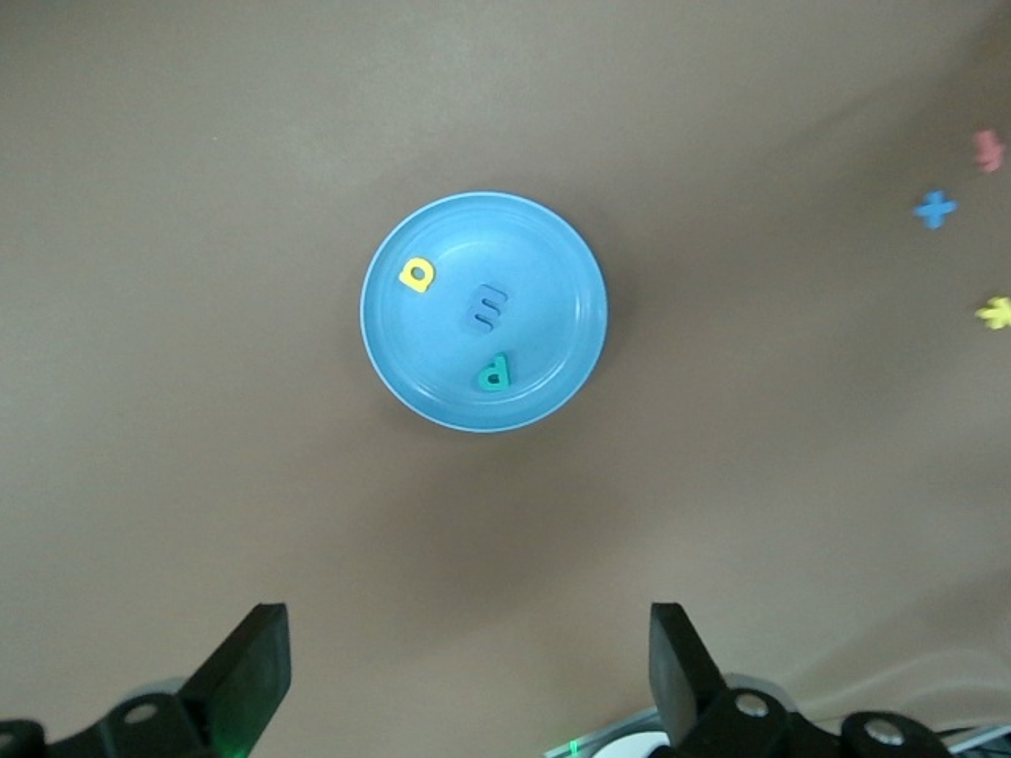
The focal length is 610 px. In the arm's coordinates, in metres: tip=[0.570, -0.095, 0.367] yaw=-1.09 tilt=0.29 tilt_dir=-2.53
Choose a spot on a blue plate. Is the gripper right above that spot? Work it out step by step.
Blue plate: pixel (485, 296)
Spot straight below the gripper: (479, 301)
Gap right in the picture ≈ 0.005 m
Gap up in the picture ≈ 0.004 m
Picture right, in the arm's axes = (cos(yaw), sin(yaw)) = (cos(-1.09), sin(-1.09)) = (0.462, -0.887)
Picture up, in the arm's axes = (-sin(yaw), cos(yaw)) = (0.887, 0.462)
Move = gap right × picture right + gap up × picture up = 0.005 × (0.462, -0.887) + 0.004 × (0.887, 0.462) = (0.006, -0.003) m
New position = tip + move = (0.570, -0.095) + (0.006, -0.003) = (0.576, -0.098) m
Length of the move = √(0.006² + (-0.003)²) = 0.007 m
Lined up (within 0.02 m)? 0.007 < 0.02, so yes
